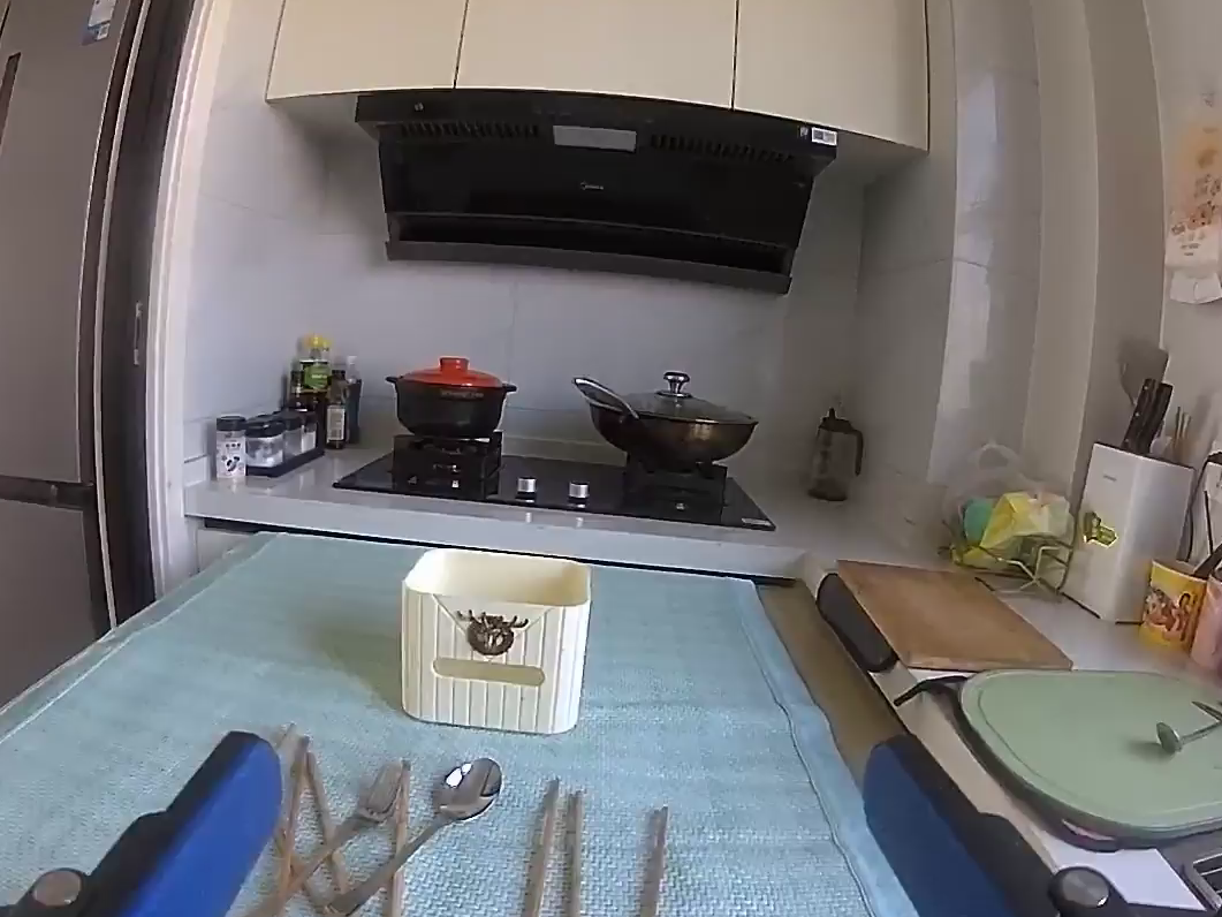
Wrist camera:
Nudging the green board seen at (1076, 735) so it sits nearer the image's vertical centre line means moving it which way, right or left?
left
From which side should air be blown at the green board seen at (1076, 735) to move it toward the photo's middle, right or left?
right
